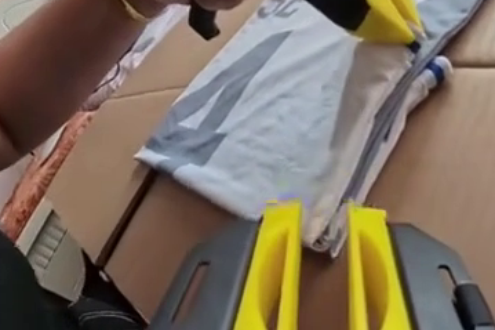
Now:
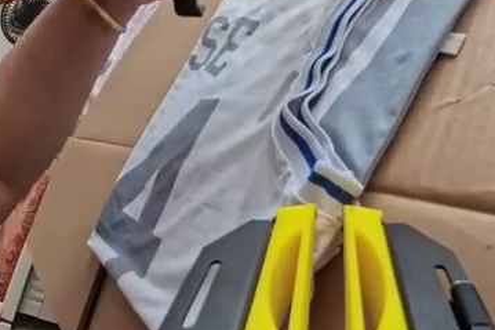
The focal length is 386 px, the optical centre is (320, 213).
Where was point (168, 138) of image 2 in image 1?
[235, 65]
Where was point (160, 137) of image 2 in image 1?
[225, 66]
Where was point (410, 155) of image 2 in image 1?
[481, 41]
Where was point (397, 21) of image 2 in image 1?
out of view
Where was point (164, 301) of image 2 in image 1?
[231, 177]
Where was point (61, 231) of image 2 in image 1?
[92, 167]
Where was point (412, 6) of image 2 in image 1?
out of view
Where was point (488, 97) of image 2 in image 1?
out of view
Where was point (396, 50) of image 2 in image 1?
out of view
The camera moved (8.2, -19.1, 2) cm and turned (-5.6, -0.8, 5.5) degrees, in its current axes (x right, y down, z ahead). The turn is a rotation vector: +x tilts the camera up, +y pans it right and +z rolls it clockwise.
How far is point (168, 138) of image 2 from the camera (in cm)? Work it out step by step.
In image 1: (235, 65)
Lens distortion: too large to triangulate
Estimated depth ≈ 62.1 cm
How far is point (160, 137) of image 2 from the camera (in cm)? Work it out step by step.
In image 1: (225, 66)
Lens distortion: too large to triangulate
Estimated depth ≈ 64.2 cm
